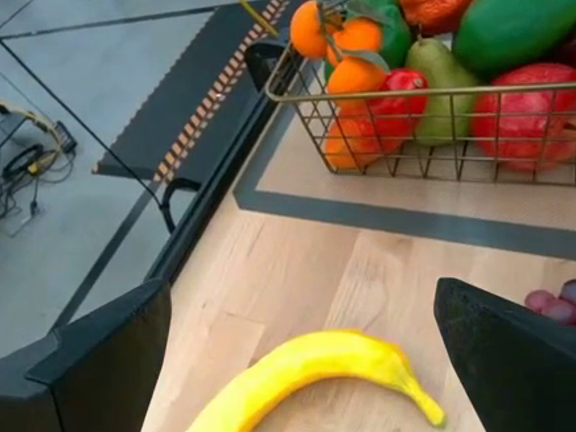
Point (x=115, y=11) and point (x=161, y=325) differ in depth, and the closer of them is point (x=161, y=325).
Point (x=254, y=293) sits 14.8in from the camera.
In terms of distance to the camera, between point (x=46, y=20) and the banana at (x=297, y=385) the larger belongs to point (x=46, y=20).
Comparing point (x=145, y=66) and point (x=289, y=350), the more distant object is point (x=145, y=66).
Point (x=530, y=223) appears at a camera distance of 13.3in.
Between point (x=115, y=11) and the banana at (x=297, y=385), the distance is 154.8in.
